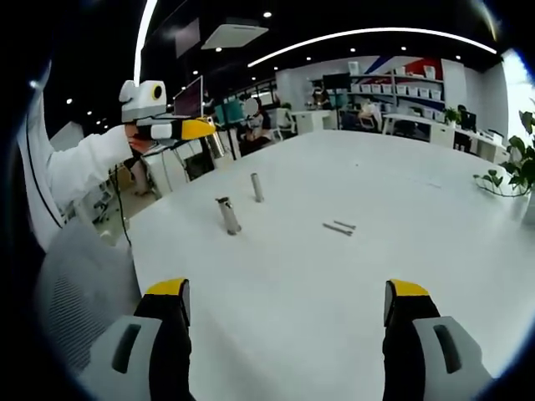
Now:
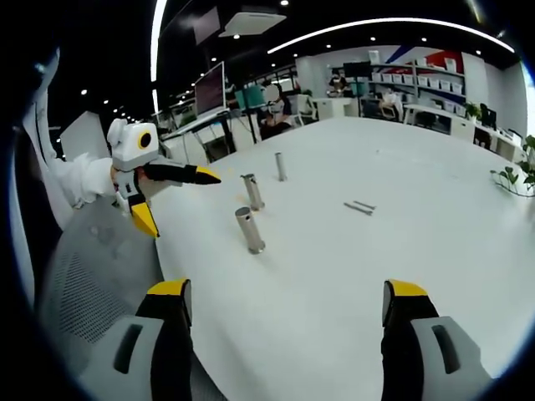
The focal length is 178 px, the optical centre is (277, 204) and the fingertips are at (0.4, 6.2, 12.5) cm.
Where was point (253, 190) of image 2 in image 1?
[228, 214]
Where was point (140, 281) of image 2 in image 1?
[118, 300]
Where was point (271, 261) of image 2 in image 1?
[253, 281]
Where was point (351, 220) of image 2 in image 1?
[331, 241]
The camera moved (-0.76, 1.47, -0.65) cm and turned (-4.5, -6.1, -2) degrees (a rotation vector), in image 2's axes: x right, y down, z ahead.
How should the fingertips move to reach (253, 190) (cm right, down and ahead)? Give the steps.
In image 1: (228, 214)
Lens distortion: small
Corrected for the turn = (228, 214) rotated by (4.5, 6.1, 2) degrees = (248, 199)
Parallax in y = 199 − 190 = 9 px, too small to triangulate
Estimated depth ≈ 29.6 cm
Right of the camera = (x − centre x) × depth ÷ focal length = (253 − 277) × 29.6 ÷ 178 = -4.0 cm
Down from the camera = (y − centre y) × depth ÷ focal length = (190 − 204) × 29.6 ÷ 178 = -2.3 cm
From the fingertips = (right, down, depth) − fingertips = (-4.0, -2.3, 29.6) − (0.4, 6.2, 12.5) = (-4.4, -8.5, 17.1) cm
Between the fingers? no
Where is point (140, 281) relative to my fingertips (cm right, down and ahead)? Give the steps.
In image 1: (118, 300)
Lens distortion: too large to triangulate
Estimated depth ≈ 18.7 cm
Right of the camera ≈ -20.7 cm
Down from the camera ≈ 11.7 cm
From the fingertips = (right, down, depth) − fingertips = (-20.7, 11.7, 18.7) − (0.4, 6.2, 12.5) = (-21.1, 5.5, 6.2) cm
Between the fingers? no
